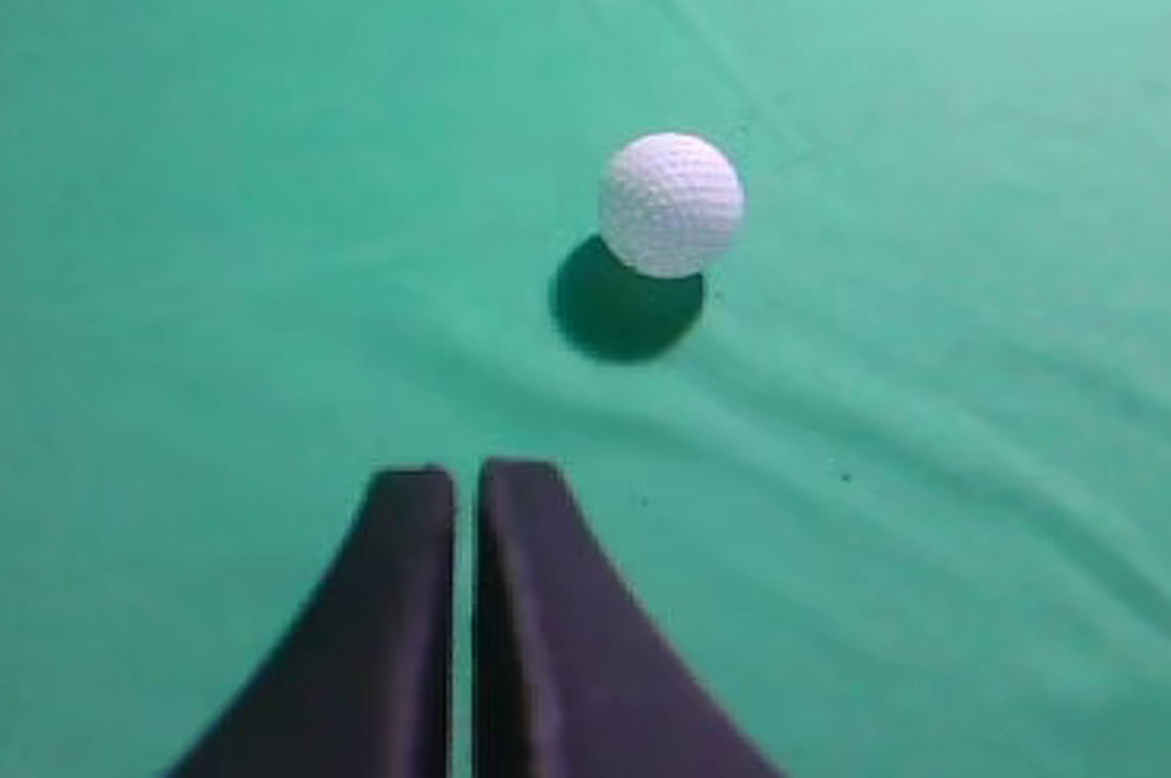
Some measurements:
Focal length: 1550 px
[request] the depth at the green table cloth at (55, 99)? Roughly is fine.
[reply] 471 mm
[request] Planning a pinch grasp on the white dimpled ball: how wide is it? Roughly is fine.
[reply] 38 mm
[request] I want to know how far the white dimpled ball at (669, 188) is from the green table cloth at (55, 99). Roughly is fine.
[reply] 188 mm
